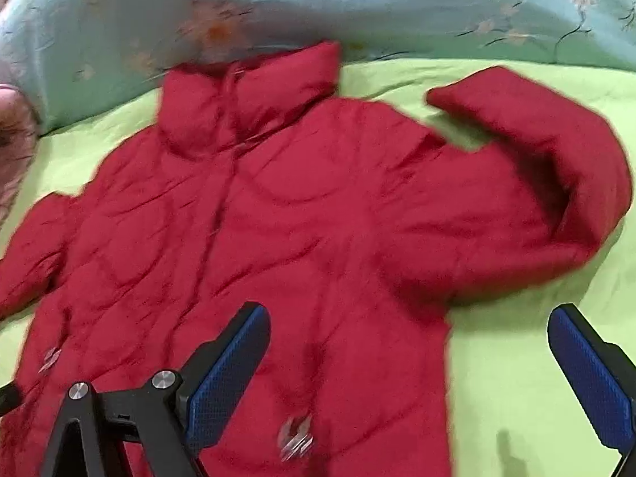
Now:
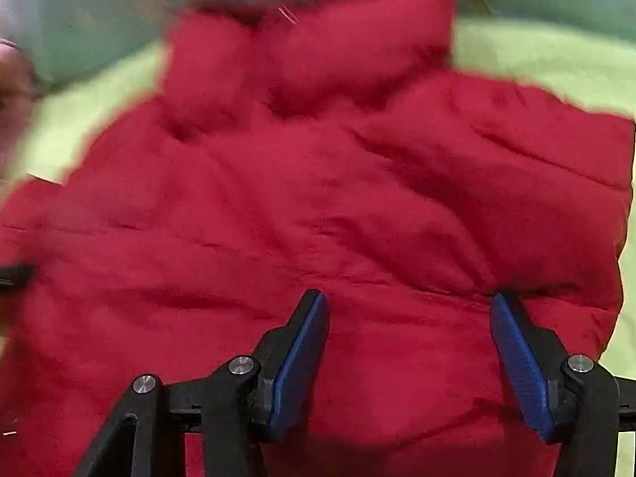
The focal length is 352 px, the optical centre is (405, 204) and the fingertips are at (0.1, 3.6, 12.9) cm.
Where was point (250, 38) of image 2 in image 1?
[217, 86]
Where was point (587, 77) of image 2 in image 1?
[429, 86]
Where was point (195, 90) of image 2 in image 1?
[183, 122]
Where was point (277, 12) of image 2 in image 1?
[233, 69]
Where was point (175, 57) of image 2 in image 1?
[165, 100]
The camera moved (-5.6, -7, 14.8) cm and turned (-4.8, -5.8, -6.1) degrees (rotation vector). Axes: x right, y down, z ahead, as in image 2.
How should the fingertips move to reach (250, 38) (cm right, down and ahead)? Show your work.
Same point in image 1: (217, 86)
Lens distortion: too large to triangulate
Estimated depth ≈ 23.9 cm
Right of the camera ≈ -12.4 cm
Down from the camera ≈ -13.3 cm
Offset = (right, down, depth) − fingertips = (-12.4, -13.3, 23.9) − (0.1, 3.6, 12.9) = (-12.5, -16.9, 11.0) cm
Between the fingers? no
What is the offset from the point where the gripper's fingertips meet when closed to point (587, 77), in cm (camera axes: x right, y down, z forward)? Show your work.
Same point in image 1: (429, 86)
Lens distortion: too large to triangulate
Estimated depth ≈ 23.4 cm
Right of the camera ≈ 14.2 cm
Down from the camera ≈ -9.9 cm
Offset = (right, down, depth) − fingertips = (14.2, -9.9, 23.4) − (0.1, 3.6, 12.9) = (14.1, -13.5, 10.5) cm
Between the fingers? no
